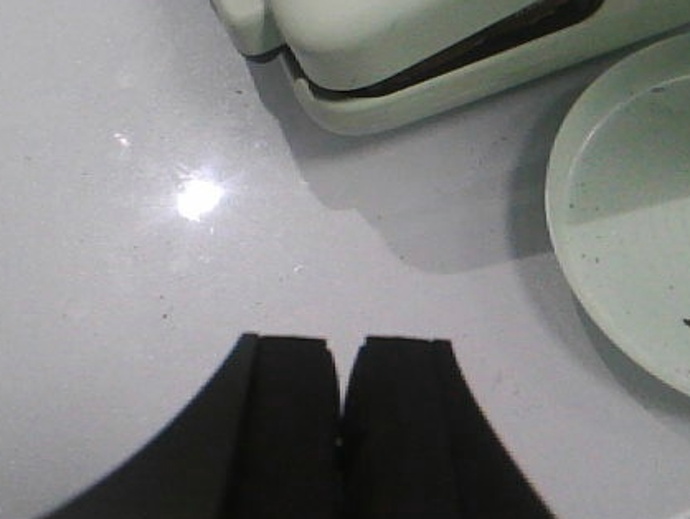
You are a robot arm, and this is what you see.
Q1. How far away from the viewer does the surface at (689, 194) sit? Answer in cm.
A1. 36.5 cm from the camera.

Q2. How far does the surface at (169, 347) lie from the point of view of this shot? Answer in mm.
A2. It's about 372 mm away.

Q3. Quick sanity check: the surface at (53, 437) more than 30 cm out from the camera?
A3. yes

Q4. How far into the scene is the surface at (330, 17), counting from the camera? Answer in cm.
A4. 30.5 cm, roughly.

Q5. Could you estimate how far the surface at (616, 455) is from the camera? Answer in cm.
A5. I'd estimate 33.4 cm.

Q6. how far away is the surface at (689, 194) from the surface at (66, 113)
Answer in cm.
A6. Roughly 31.2 cm in a straight line.

